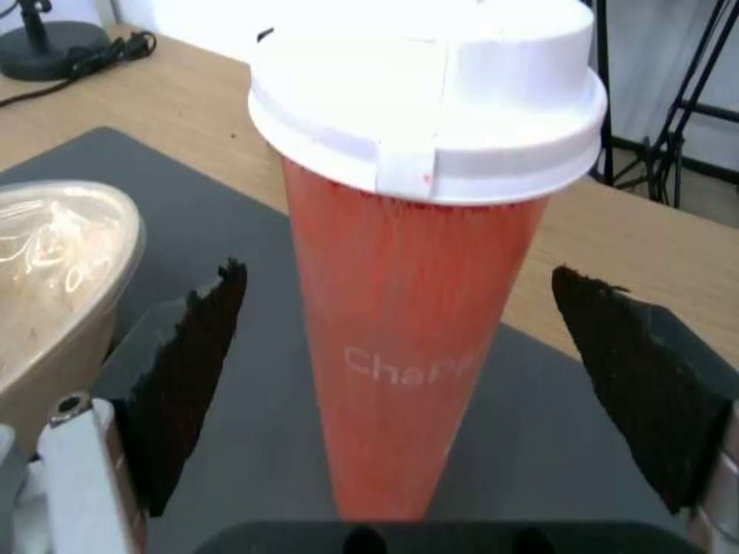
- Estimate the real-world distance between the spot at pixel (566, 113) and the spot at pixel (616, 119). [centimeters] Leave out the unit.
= 285.0
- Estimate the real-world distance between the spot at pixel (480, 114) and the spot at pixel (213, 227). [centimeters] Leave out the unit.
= 33.1
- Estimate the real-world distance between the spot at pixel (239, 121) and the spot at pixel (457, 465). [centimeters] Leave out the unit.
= 41.7
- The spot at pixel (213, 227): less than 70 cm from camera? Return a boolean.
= true
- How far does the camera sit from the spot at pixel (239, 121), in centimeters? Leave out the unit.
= 48.6
